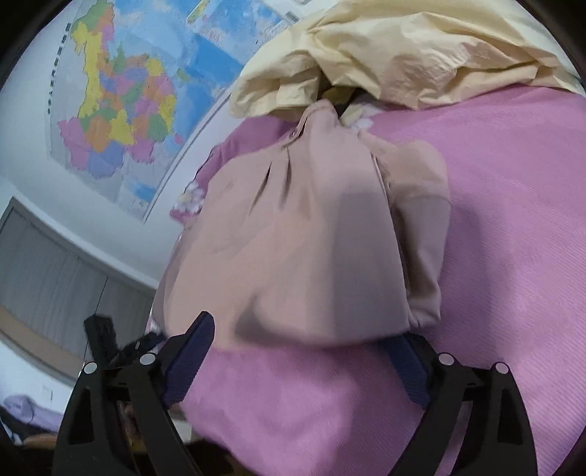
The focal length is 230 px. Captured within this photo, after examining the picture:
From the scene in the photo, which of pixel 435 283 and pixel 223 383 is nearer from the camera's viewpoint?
pixel 435 283

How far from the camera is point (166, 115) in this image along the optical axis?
1.360 feet

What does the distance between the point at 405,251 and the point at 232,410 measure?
17.8 centimetres

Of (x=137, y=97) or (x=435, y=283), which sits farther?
(x=137, y=97)

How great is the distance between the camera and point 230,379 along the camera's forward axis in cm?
17.0

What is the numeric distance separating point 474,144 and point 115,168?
0.875m

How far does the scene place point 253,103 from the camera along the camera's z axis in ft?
0.848

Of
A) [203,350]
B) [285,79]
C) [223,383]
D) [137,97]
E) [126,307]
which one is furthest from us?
[126,307]

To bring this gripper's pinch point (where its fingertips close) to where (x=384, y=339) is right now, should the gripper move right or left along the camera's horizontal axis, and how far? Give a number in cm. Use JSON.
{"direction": "right", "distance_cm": 4.1}

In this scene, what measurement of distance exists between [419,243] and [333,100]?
0.825 feet

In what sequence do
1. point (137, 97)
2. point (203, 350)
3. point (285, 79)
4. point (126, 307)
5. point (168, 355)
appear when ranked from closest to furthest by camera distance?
1. point (168, 355)
2. point (203, 350)
3. point (285, 79)
4. point (137, 97)
5. point (126, 307)

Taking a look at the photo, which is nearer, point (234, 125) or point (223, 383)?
point (223, 383)

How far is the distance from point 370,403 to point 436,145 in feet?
0.548

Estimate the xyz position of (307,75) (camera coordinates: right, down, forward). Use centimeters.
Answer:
(1.5, -20.8, 20.7)

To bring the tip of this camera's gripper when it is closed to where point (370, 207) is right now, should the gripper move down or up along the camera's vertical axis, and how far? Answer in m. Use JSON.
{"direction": "up", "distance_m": 0.058}

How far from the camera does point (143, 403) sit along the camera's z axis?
0.152 ft

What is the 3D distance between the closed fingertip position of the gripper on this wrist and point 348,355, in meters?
0.039

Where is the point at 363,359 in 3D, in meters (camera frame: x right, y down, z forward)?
(0.035, 0.054, 0.101)

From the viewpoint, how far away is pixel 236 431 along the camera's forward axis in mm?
136

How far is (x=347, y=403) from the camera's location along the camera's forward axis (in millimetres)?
94

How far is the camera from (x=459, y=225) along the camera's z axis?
95 mm

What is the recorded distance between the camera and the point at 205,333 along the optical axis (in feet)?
0.327

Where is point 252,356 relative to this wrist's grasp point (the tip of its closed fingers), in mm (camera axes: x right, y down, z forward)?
(-35, 46, 32)

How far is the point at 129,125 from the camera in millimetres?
421

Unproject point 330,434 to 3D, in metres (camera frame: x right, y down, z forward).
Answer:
(0.019, 0.097, 0.090)

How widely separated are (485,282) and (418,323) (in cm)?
3.8

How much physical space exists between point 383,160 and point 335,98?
0.186m
